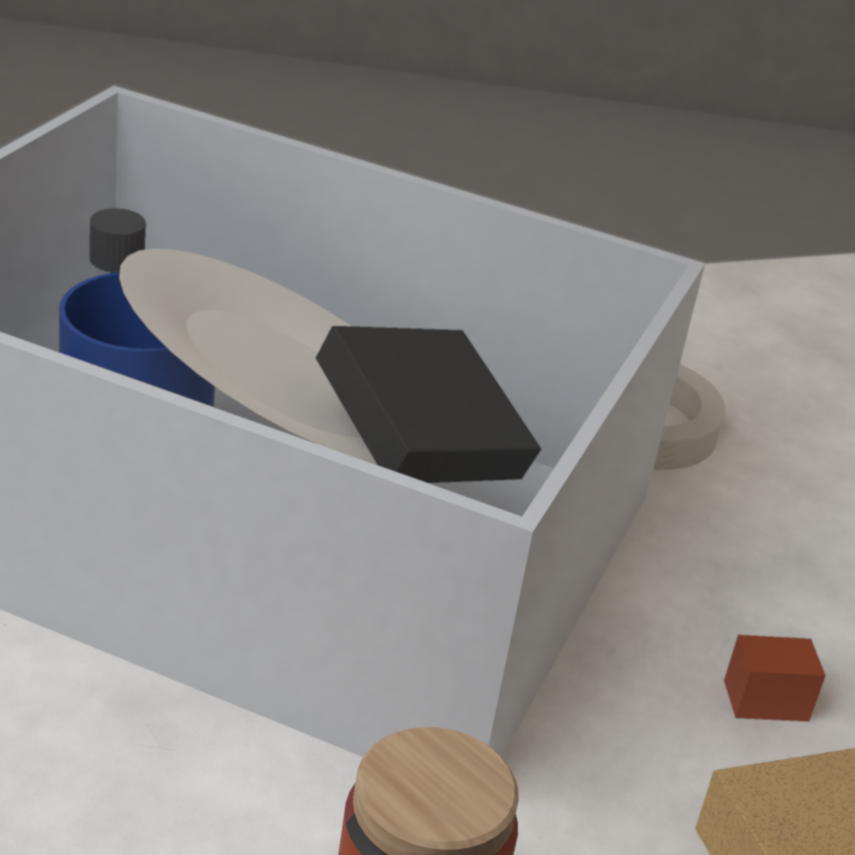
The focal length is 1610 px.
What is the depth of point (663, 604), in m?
0.942
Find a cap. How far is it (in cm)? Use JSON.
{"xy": [115, 238], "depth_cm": 94.0}
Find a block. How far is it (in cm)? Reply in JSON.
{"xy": [774, 678], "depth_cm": 85.3}
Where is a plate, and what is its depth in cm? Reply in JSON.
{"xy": [244, 339], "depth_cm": 90.4}
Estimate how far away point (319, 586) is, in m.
0.764
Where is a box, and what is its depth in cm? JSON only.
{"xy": [427, 403], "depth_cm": 83.4}
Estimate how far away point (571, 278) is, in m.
0.967
